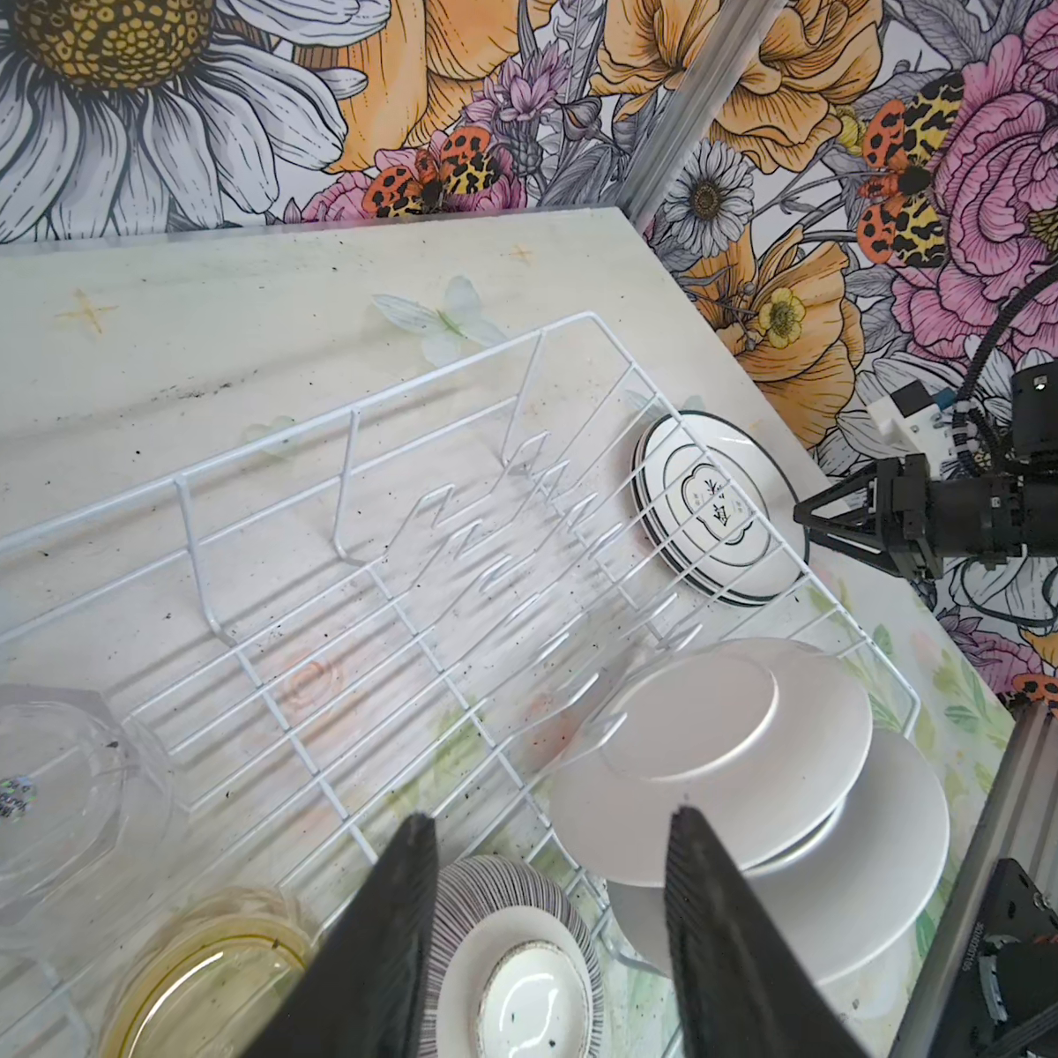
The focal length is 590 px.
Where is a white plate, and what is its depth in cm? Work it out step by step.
Pixel: (743, 736)
Edges: (549, 809), (871, 714)
Size in the image = √((871 - 549)² + (809 - 714)²) = 336 px
True size ≈ 16.9 cm
Distance from the camera = focal length · true size / size in the image = 590 · 16.9 / 336 = 29.7 cm
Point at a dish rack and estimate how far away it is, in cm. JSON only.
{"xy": [355, 604], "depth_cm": 36.9}
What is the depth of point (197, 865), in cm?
27.9
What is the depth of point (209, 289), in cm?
42.9
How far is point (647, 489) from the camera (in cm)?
48.7
